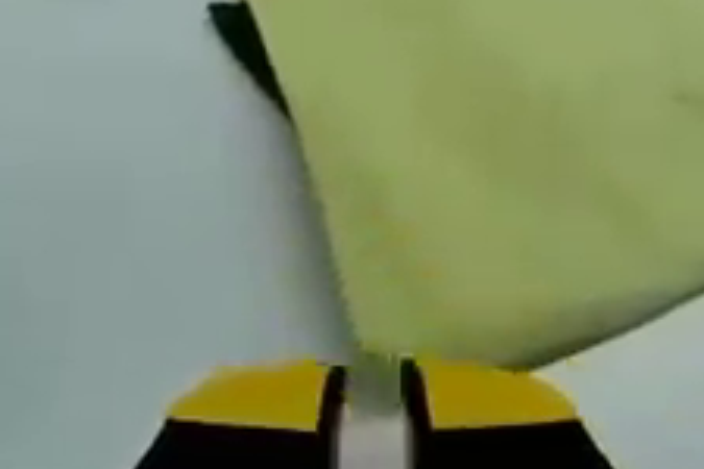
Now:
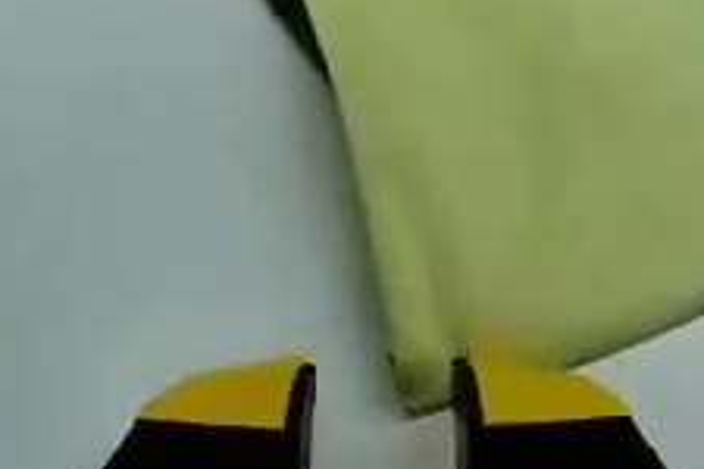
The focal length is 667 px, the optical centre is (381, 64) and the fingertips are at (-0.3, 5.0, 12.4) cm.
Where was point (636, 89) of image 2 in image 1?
[591, 109]
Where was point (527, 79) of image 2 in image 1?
[480, 113]
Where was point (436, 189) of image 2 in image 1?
[395, 217]
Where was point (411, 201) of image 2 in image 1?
[375, 230]
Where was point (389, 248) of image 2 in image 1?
[354, 274]
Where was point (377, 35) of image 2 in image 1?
[340, 86]
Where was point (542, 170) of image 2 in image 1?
[497, 192]
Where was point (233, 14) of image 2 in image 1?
[205, 75]
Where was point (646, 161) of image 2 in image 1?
[604, 172]
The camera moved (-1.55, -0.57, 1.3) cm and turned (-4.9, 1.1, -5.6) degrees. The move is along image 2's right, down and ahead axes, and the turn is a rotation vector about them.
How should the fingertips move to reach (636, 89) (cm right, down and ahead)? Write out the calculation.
In image 1: (591, 109)
Lens distortion: too large to triangulate
Estimated depth ≈ 19.0 cm
Right of the camera ≈ 7.7 cm
Down from the camera ≈ 0.7 cm
From the fingertips = (right, down, depth) - fingertips = (7.7, 0.7, 19.0) - (-0.3, 5.0, 12.4) = (8.0, -4.3, 6.6) cm
Between the fingers? no
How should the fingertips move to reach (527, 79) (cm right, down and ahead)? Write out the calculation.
In image 1: (480, 113)
Lens distortion: small
With the camera's turn undone = (480, 113) rotated by (4.9, -1.1, 5.6) degrees = (464, 65)
Shift in x = 464 - 527 = -63 px
Pixels from centre = 464 - 381 = 83 px
Depth = (focal length * move right - pixels from centre * move ahead) / shift = (667 * (-1.55) - 83 * 1.3) / (-63) = (-1033.85 - 107.9) / (-63) = -1141.75 / (-63) = 18.1 cm
Right of the camera = (x - centre x) * depth / focal length = (527 - 381) * 18.1 / 667 = 4.0 cm
Down from the camera = (y - centre y) * depth / focal length = (79 - 64) * 18.1 / 667 = 0.4 cm
From the fingertips = (right, down, depth) - fingertips = (4.0, 0.4, 18.1) - (-0.3, 5.0, 12.4) = (4.3, -4.6, 5.7) cm
Between the fingers? no
